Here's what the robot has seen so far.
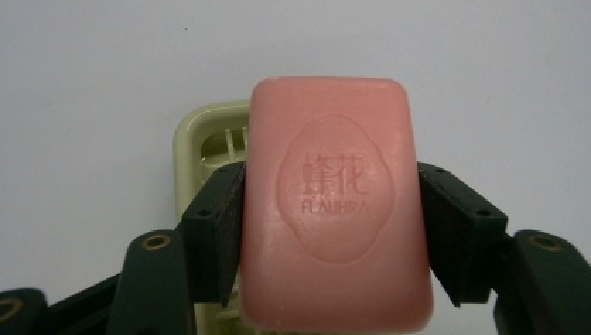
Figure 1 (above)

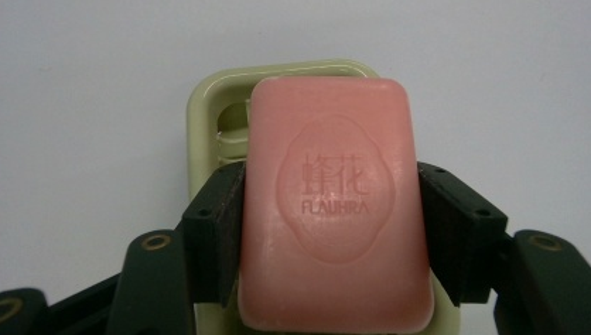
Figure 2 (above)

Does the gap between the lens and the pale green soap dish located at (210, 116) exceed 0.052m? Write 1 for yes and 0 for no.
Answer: 1
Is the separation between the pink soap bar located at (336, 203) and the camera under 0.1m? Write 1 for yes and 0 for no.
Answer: 1
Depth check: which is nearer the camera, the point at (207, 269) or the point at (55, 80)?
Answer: The point at (207, 269).
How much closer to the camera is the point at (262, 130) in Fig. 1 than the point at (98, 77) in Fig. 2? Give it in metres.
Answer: 0.079m.
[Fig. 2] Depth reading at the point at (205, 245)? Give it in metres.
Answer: Around 0.065m.
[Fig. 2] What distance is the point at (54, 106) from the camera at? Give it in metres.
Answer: Around 0.153m.
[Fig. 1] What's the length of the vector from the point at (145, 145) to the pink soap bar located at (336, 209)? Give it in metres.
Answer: Around 0.140m.
